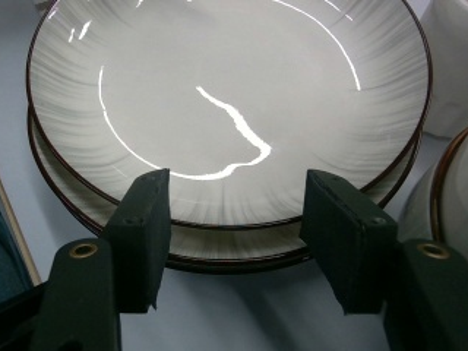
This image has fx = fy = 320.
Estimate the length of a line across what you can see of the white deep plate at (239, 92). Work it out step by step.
Physical size ≈ 15.7 cm
Edges: (32, 113), (423, 113)
Size in the image = 423 - 32 = 391 px
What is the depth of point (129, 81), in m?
0.173
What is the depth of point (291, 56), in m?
0.180
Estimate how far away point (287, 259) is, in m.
0.107
